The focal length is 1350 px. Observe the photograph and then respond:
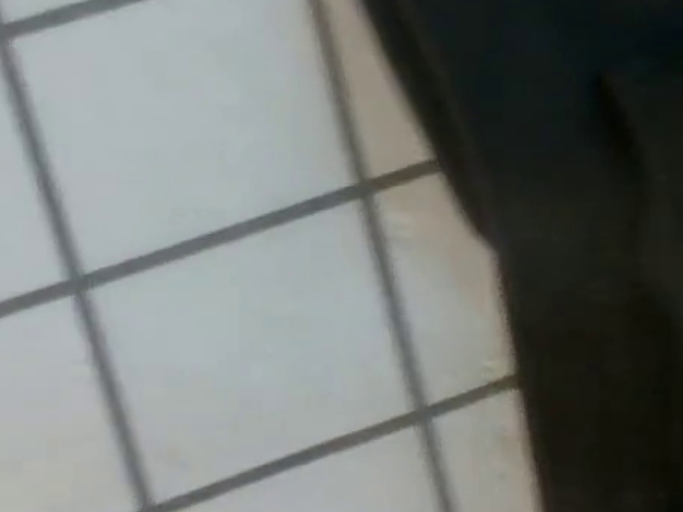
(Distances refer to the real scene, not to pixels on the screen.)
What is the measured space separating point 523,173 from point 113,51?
0.066 meters

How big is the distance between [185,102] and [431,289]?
5.0cm

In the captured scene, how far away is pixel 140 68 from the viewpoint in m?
0.214

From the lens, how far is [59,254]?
8.47 inches

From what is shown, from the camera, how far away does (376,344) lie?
0.225 m

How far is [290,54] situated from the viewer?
0.715 feet

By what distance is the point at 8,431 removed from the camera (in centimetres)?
21.6

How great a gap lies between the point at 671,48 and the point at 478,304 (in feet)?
0.171

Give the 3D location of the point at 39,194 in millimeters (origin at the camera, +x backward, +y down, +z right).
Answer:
(-214, -9, -46)

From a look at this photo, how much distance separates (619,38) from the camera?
215mm

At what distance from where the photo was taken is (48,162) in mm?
214

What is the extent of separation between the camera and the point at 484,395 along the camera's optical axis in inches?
9.01

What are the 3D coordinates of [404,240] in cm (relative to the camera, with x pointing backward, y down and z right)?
(-22.4, -0.2, 1.0)

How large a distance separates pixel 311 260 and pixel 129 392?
0.036 m

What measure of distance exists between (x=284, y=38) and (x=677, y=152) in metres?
0.065

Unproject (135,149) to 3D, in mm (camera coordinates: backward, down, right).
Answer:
(-215, -16, -32)

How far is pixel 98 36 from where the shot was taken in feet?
0.698
